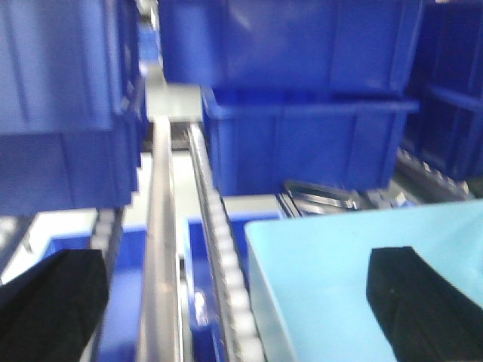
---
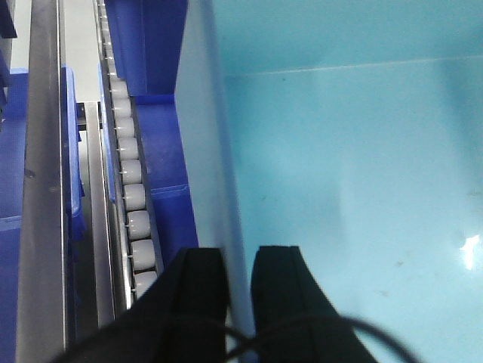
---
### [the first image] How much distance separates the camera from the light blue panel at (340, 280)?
433 mm.

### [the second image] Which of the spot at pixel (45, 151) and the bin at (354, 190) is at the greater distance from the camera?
The spot at pixel (45, 151).

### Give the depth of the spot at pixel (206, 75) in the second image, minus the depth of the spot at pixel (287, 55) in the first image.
-485 mm.

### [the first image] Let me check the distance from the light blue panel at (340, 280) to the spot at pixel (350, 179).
278 mm.

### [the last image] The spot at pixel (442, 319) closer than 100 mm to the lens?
No.

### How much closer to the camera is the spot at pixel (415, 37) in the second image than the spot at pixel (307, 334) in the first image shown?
154 mm.

